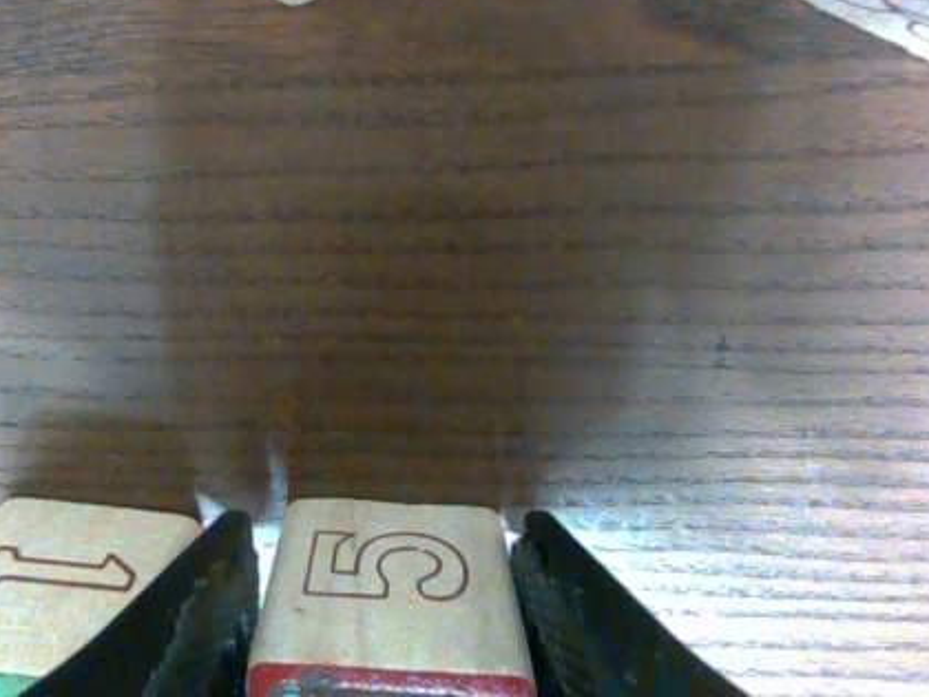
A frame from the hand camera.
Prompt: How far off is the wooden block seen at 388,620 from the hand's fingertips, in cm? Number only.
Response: 1.9

